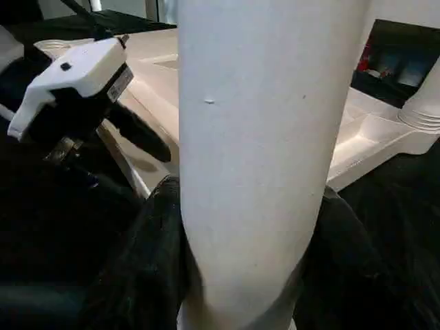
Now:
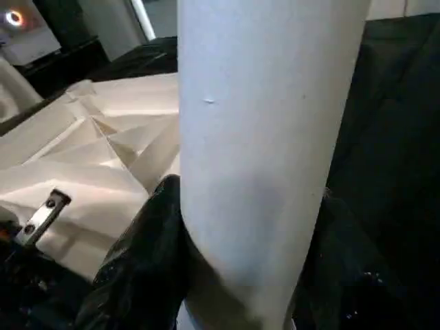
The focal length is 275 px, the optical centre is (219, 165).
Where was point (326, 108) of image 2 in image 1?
on the gripper
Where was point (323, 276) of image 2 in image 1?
on the gripper
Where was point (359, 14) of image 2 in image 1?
on the gripper
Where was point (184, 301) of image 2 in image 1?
on the gripper
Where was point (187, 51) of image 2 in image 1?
on the gripper
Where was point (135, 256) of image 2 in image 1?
on the gripper
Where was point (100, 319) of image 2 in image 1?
on the gripper
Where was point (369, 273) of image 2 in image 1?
on the gripper
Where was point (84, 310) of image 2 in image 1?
on the gripper
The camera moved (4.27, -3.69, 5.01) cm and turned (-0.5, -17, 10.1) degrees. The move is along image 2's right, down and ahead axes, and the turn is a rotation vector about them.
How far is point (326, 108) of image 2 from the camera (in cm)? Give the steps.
Same point in image 1: it moves with the camera, so can't triangulate
Depth ≈ 5.8 cm
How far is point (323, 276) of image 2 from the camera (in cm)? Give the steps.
Same point in image 1: it moves with the camera, so can't triangulate
Depth ≈ 7.2 cm
